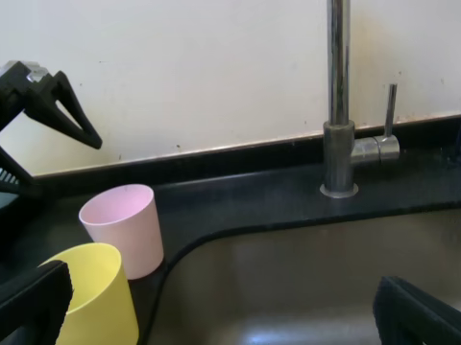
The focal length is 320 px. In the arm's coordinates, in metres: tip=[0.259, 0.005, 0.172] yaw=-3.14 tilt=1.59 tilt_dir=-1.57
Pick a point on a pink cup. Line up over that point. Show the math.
Pink cup: at (121, 230)
Going straight down, the gripper lands: below the image
Gap right in the image ~ -0.121 m
Gap up in the image ~ 0.169 m
Image right, in the arm's axes = (cos(yaw), sin(yaw)) = (cos(-3.14), sin(-3.14)) = (-1.000, -0.002)
Image up, in the arm's axes = (-sin(yaw), cos(yaw)) = (0.002, -1.000)
Move = gap right * image right + gap up * image up = -0.121 * (-1.000, -0.002) + 0.169 * (0.002, -1.000) = (0.121, -0.169) m
Target = tip + move = (0.259, 0.005) + (0.121, -0.169) = (0.380, -0.164) m
Distance to move = sqrt(0.121**2 + (-0.169)**2) = 0.208 m
Already lined up (within 0.02 m)? 0.208 >= 0.02, so no
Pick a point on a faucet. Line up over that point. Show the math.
Faucet: at (337, 105)
Going straight down, the gripper lands: below the image
Gap right in the image ~ 0.121 m
Gap up in the image ~ 0.297 m
Image right, in the arm's axes = (cos(yaw), sin(yaw)) = (cos(-3.14), sin(-3.14)) = (-1.000, -0.002)
Image up, in the arm's axes = (-sin(yaw), cos(yaw)) = (0.002, -1.000)
Move = gap right * image right + gap up * image up = 0.121 * (-1.000, -0.002) + 0.297 * (0.002, -1.000) = (-0.120, -0.297) m
Target = tip + move = (0.259, 0.005) + (-0.120, -0.297) = (0.139, -0.292) m
Distance to move = sqrt((-0.120)**2 + (-0.297)**2) = 0.320 m
Already lined up (within 0.02 m)? 0.320 >= 0.02, so no
